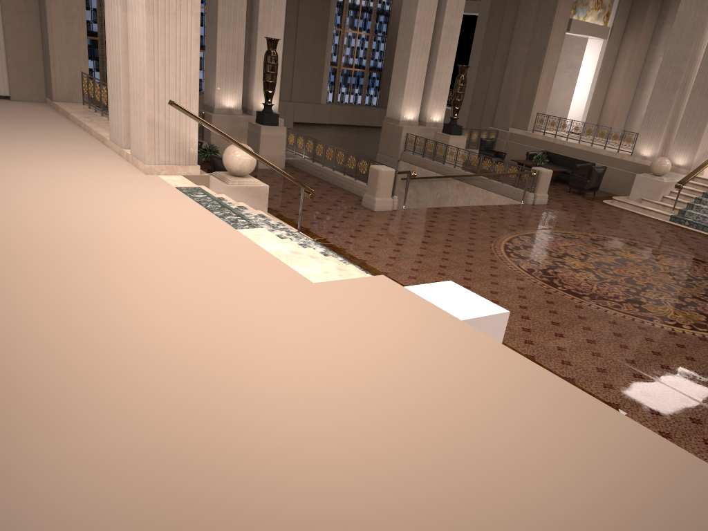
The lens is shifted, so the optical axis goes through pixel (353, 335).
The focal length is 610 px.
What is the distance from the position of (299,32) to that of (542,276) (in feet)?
54.8

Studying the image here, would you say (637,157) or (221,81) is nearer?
(221,81)

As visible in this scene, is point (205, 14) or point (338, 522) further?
point (205, 14)

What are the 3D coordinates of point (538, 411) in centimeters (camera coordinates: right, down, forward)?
(114, 47, 376)

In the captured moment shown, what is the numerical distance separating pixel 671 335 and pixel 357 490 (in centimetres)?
659

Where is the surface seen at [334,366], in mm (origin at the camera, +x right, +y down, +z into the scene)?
(-123, 199, 3950)

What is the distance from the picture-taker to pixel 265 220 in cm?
777

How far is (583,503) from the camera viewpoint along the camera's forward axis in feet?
9.85

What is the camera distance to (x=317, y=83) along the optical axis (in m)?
23.2

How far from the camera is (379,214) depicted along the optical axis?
38.7 ft

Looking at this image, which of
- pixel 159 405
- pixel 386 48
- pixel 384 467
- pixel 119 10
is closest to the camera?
pixel 384 467

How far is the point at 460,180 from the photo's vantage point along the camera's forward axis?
16.3 meters

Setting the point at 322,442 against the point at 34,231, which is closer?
the point at 322,442

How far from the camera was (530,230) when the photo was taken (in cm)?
1227

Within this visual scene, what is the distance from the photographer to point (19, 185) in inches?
267

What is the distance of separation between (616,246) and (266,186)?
7110 millimetres

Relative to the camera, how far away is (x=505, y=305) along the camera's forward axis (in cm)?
817

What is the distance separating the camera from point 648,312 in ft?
28.5

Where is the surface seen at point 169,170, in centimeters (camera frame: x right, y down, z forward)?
(-249, -222, 819)

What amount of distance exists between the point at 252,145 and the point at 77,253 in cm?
993

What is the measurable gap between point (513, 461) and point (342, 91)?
78.7 feet

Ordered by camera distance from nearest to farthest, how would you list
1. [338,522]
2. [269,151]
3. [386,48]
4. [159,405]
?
[338,522]
[159,405]
[269,151]
[386,48]

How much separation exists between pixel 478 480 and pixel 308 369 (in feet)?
4.32
